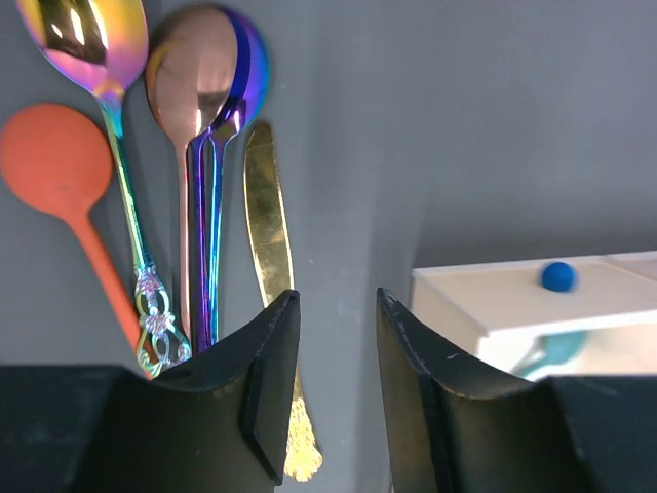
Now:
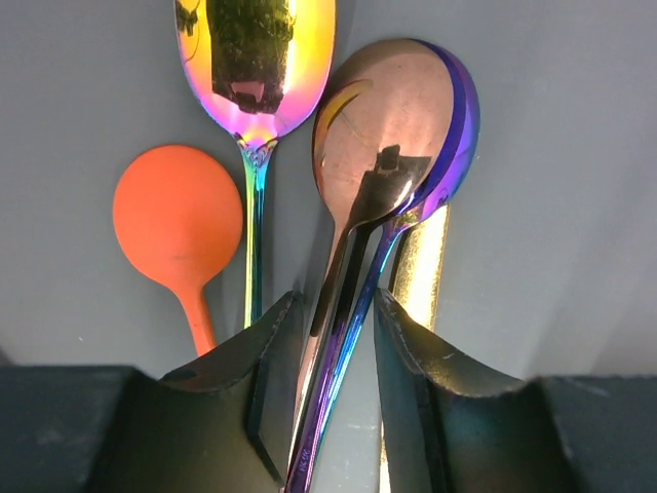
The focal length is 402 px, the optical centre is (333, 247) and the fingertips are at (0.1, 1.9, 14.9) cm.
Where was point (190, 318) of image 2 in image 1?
[81, 239]
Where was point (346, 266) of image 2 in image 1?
[194, 175]
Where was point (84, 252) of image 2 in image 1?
out of view
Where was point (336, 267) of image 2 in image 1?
[184, 176]
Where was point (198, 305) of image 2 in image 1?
[87, 227]
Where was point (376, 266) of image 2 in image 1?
[217, 173]
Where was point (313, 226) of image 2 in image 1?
[163, 149]
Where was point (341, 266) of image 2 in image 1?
[187, 174]
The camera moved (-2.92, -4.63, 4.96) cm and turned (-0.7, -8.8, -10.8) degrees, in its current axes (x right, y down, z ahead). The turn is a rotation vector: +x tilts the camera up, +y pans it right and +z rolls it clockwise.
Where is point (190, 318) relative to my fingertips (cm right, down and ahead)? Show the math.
In image 1: (81, 239)
Lens distortion: small
With the camera's turn undone = (81, 239) rotated by (0.7, 8.8, 10.8) degrees = (165, 197)
Disparity in y = 197 − 318 = -121 px
Pixels from centre = 197 − 247 = -50 px
Depth = (focal length × move down − pixels from centre × move ahead) / disparity = (402 × (-4.63) − (-50) × 4.96) / (-121) = (-1861.26 − (-248)) / (-121) = -1613.26 / (-121) = 13.3 cm
Right of the camera = (x − centre x) × depth / focal length = (190 − 333) × 13.3 / 402 = -4.7 cm
Down from the camera = (y − centre y) × depth / focal length = (318 − 247) × 13.3 / 402 = 2.3 cm
Offset = (right, down, depth) − fingertips = (-4.7, 2.3, 13.3) − (0.1, 1.9, 14.9) = (-4.8, 0.4, -1.6) cm
Between the fingers? maybe
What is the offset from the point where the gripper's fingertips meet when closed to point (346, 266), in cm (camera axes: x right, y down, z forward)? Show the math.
In image 1: (194, 175)
Lens distortion: small
With the camera's turn undone = (194, 175) rotated by (0.7, 8.8, 10.8) degrees = (275, 154)
Disparity in y = 154 − 266 = -112 px
Pixels from centre = 154 − 247 = -93 px
Depth = (focal length × move down − pixels from centre × move ahead) / disparity = (402 × (-4.63) − (-93) × 4.96) / (-112) = (-1861.26 − (-461.28)) / (-112) = -1399.98 / (-112) = 12.5 cm
Right of the camera = (x − centre x) × depth / focal length = (346 − 333) × 12.5 / 402 = 0.4 cm
Down from the camera = (y − centre y) × depth / focal length = (266 − 247) × 12.5 / 402 = 0.6 cm
Offset = (right, down, depth) − fingertips = (0.4, 0.6, 12.5) − (0.1, 1.9, 14.9) = (0.3, -1.3, -2.4) cm
Between the fingers? no
